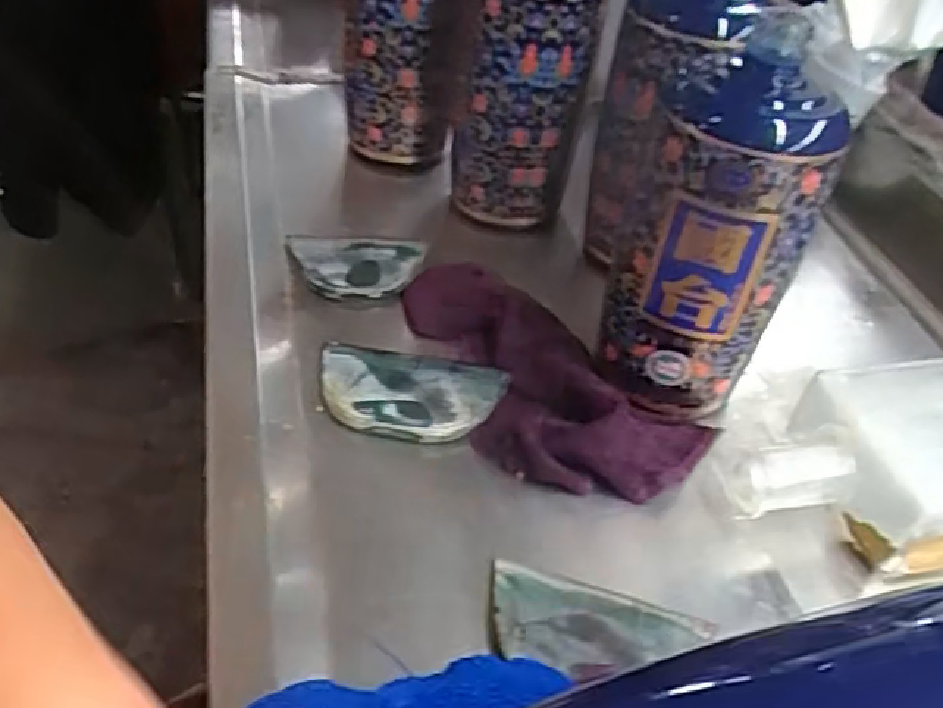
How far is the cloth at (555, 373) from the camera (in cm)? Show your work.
Opposite edges: (403, 292), (674, 486)
Actual size: about 16.6 cm
Size in the image = sqrt((674 - 403)^2 + (486 - 292)^2) = 333 px
Focal length: about 870 px
Depth = focal length * actual size / size in the image = 870 * 16.6 / 333 = 43.4 cm
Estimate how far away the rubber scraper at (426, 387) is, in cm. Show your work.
Opposite edges: (319, 367), (505, 394)
Actual size: about 9.3 cm
Size in the image = sqrt((505 - 319)^2 + (394 - 367)^2) = 188 px
Depth = focal length * actual size / size in the image = 870 * 9.3 / 188 = 43.0 cm
